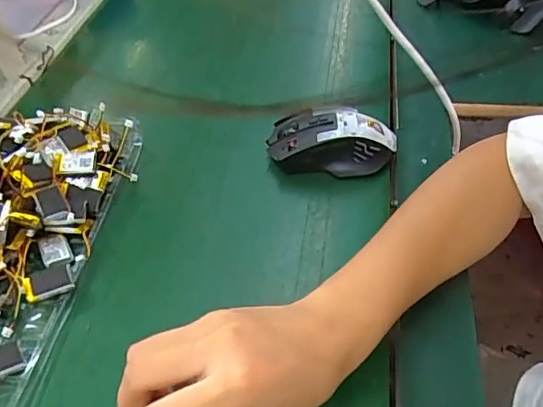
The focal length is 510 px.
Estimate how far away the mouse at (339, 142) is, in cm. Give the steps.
Opposite edges: (266, 142), (396, 142)
Real span ≈ 11.5 cm
Span in pixels = 396 - 266 = 130 px
Distance from the camera = focal length · real span / span in pixels = 510 · 11.5 / 130 = 45.1 cm
